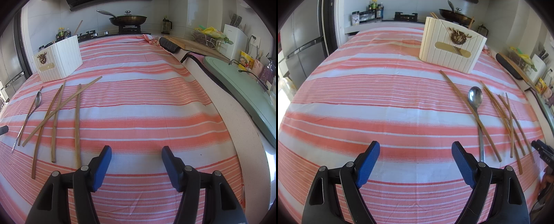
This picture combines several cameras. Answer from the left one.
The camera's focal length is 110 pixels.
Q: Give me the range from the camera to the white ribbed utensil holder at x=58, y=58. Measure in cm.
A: Roughly 20.6 cm
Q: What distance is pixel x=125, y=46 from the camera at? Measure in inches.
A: Roughly 17.9 in
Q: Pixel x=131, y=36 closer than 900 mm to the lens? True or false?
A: True
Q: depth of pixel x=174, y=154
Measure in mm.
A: Roughly 118 mm
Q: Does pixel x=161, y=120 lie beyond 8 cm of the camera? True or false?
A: True
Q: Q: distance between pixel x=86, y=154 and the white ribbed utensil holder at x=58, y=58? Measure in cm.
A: Roughly 28.5 cm
